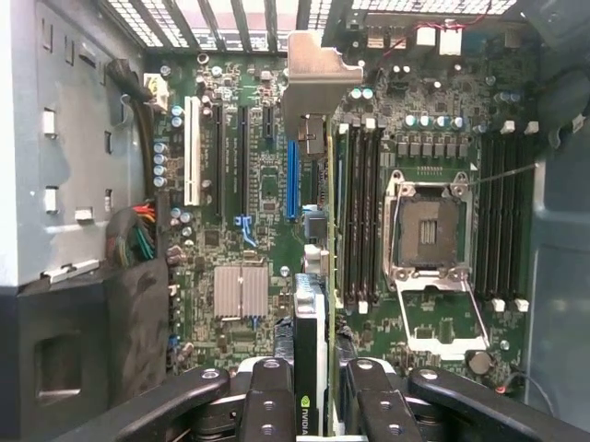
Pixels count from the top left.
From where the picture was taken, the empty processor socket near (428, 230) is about 0.31 meters away.
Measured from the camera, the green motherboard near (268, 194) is 0.30 meters away.
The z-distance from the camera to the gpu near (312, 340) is 0.12 meters.
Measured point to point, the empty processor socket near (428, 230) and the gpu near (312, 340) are 0.22 meters apart.
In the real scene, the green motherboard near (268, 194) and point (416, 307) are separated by 0.16 meters, point to point.
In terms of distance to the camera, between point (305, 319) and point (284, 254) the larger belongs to point (284, 254).
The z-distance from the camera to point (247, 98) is 0.30 meters.
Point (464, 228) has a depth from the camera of 0.31 meters.
